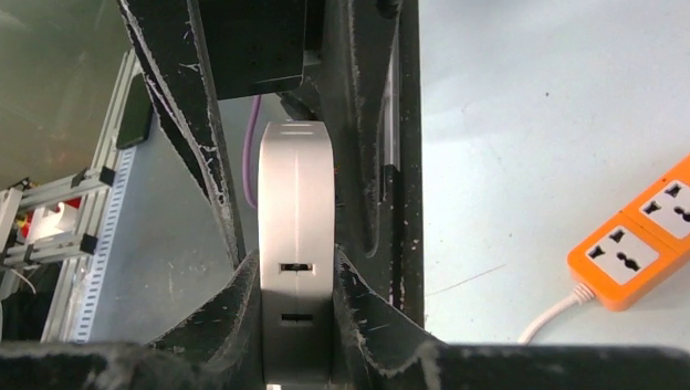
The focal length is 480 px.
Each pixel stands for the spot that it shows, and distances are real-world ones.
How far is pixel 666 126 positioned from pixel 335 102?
36.7cm

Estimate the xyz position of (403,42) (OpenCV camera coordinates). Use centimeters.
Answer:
(6.9, -18.6, 59.4)

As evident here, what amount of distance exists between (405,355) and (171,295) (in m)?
0.59

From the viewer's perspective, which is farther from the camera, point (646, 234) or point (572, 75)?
point (572, 75)

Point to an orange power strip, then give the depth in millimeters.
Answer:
[685, 212], 358 millimeters

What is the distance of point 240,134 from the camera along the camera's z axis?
2.177 ft

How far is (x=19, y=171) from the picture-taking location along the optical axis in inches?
67.11

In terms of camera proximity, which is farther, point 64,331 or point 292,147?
point 64,331

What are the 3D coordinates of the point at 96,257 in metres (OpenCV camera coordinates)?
(-0.390, 0.099, 0.709)

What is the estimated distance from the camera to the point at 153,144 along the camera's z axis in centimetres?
76.6

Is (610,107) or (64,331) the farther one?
(64,331)

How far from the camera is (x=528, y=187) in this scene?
449mm

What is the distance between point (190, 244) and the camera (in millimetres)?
626

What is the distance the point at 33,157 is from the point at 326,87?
1.92m

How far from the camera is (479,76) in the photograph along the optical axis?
522 mm

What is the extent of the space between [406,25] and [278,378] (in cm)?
56.1

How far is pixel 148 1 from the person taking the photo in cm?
12.4

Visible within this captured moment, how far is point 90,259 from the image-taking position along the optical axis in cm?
71.6
